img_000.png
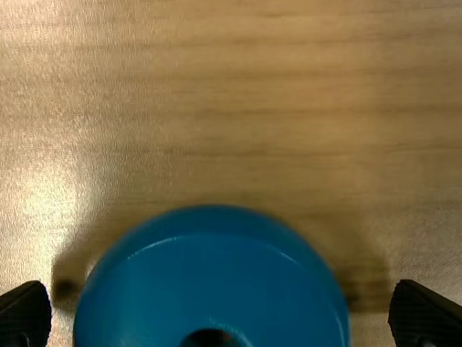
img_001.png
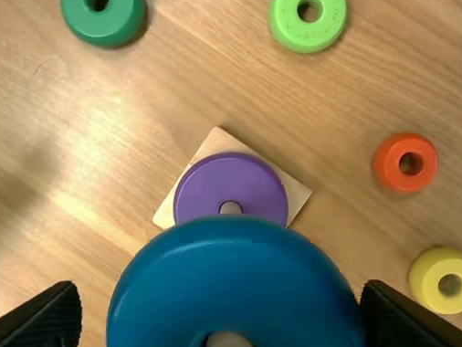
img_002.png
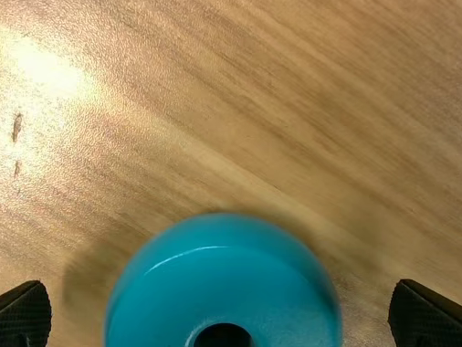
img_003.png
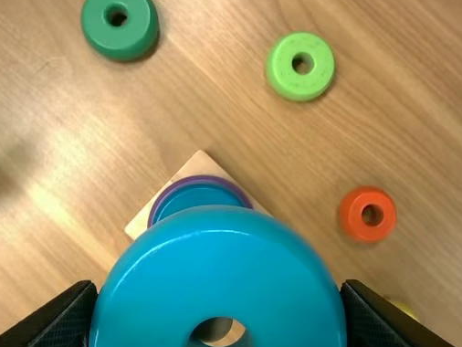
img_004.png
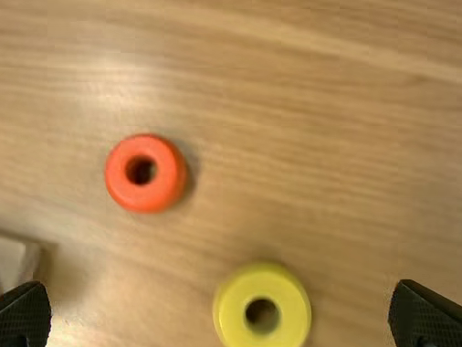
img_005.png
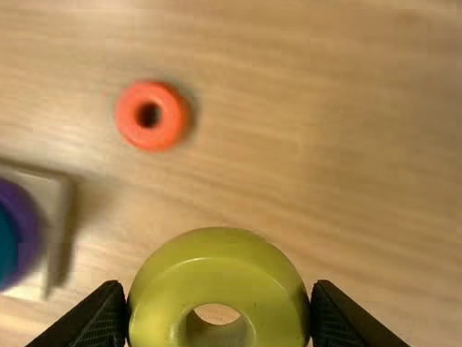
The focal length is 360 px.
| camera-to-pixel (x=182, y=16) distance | 222 millimeters |
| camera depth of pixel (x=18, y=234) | 199 millimeters |
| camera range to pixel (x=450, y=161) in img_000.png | 93 millimeters |
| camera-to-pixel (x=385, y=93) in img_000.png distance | 90 millimeters |
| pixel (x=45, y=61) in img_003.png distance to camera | 274 millimeters |
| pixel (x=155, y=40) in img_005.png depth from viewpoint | 224 millimeters |
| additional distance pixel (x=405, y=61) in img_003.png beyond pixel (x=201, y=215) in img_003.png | 213 millimeters |
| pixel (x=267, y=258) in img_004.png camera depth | 196 millimeters |
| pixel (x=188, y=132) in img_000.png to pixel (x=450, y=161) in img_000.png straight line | 68 millimeters |
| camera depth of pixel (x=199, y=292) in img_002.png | 80 millimeters |
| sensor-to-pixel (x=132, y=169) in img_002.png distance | 96 millimeters |
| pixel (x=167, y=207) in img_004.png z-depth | 200 millimeters |
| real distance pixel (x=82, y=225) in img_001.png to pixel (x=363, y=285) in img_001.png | 226 millimeters |
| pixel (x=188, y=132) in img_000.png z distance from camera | 92 millimeters |
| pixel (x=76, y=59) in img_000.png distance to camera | 88 millimeters |
